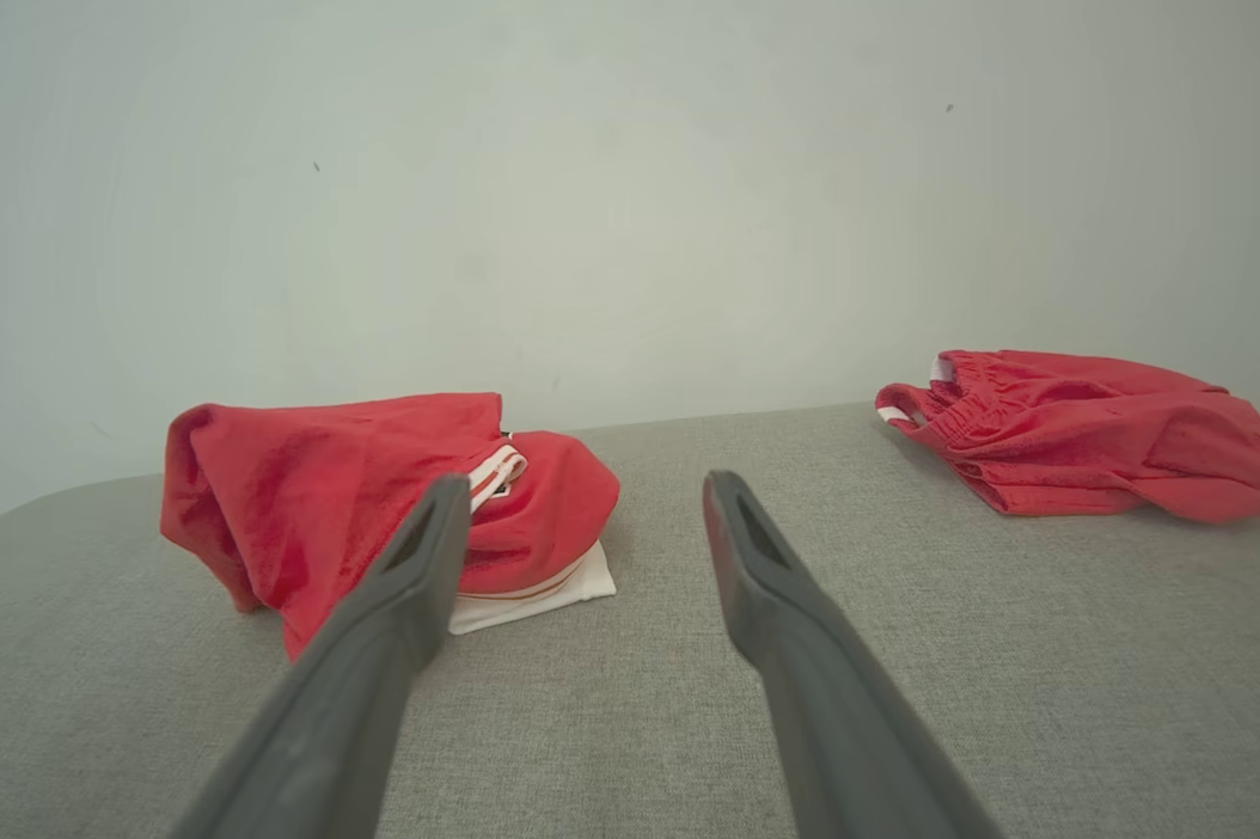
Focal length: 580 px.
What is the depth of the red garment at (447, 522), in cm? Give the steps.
Real span ≈ 18.6 cm
Edge pixels: (165, 535), (608, 515)
Apparent span = √((608 − 165)² + (535 − 515)²) = 443 px
Depth = focal length × real span ÷ apparent span = 580 × 18.6 ÷ 443 = 24.4 cm
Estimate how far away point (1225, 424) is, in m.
0.261
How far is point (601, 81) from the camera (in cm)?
49.7
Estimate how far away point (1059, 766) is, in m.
0.182
